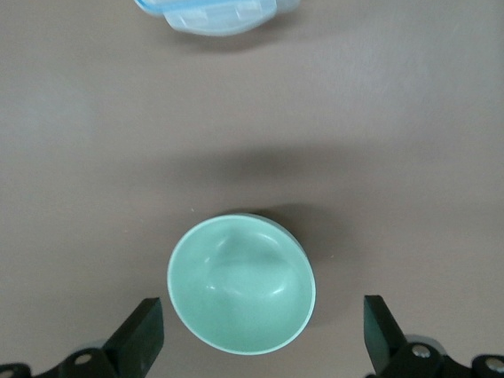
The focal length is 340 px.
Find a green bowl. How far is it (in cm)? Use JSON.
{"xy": [241, 283], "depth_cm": 35.1}
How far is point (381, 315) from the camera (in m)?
0.127
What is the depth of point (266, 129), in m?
0.327
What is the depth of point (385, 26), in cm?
29.7
